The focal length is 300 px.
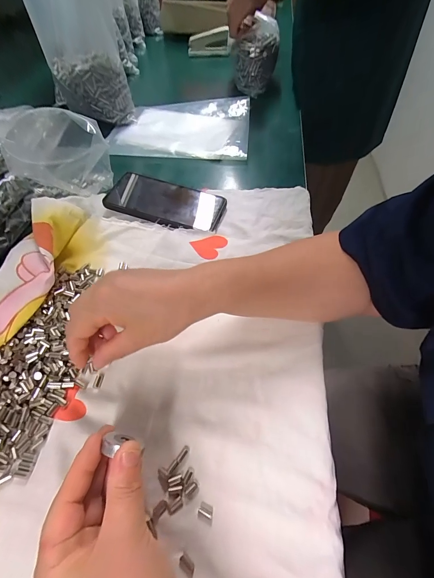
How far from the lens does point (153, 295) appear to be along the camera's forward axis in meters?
0.230

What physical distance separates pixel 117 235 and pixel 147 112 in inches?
13.87

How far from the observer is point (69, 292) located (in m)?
0.330

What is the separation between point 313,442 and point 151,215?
0.326m

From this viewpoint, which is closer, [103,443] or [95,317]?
[103,443]

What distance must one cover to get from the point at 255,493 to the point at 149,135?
22.50 inches

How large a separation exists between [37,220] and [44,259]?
64 millimetres

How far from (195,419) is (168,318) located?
0.315ft

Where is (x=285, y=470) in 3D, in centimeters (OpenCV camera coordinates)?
(5.5, 14.6, 24.1)

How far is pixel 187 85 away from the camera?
0.873 metres

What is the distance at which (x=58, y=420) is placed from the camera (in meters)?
0.261

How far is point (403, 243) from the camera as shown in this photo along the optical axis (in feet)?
0.821

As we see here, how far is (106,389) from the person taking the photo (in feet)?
0.913

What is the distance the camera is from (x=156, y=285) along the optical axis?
9.29 inches

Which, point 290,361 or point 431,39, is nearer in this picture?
point 290,361

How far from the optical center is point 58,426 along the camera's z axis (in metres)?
0.258

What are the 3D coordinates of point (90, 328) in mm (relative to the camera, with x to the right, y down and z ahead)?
(-97, 30, 230)

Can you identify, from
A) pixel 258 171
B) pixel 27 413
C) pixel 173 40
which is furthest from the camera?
pixel 173 40

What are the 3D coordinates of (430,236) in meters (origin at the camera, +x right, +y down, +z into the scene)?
(0.164, -0.040, 0.230)

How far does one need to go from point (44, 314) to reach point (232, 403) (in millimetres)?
214

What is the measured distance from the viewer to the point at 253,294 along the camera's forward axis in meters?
0.251

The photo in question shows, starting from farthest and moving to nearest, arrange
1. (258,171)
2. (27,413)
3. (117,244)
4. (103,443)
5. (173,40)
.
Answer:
(173,40), (258,171), (117,244), (27,413), (103,443)

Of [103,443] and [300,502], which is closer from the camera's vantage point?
[103,443]
